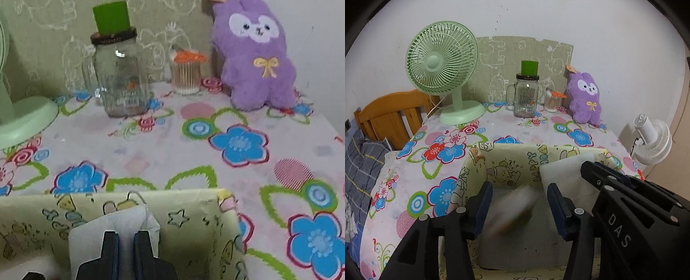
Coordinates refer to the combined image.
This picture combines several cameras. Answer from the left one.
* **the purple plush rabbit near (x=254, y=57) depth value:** 15.7 in
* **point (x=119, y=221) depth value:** 5.3 in
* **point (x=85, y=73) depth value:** 20.9 in
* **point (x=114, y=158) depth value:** 13.6 in
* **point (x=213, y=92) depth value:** 19.1 in
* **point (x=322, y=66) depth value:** 21.2 in
